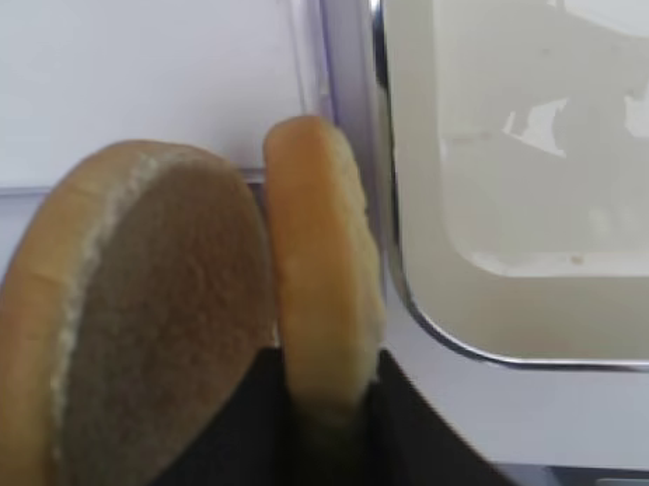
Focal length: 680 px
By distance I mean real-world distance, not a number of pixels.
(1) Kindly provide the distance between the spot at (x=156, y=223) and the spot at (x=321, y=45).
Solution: I get 6.2 centimetres.
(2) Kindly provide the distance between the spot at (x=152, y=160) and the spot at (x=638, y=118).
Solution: I get 10.6 centimetres.
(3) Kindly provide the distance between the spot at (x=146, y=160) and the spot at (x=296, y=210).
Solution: I get 4.0 centimetres.
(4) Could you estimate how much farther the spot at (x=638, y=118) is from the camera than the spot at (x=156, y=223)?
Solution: By about 2.8 centimetres.
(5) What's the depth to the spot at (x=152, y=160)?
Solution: The spot at (x=152, y=160) sits about 12.6 centimetres away.
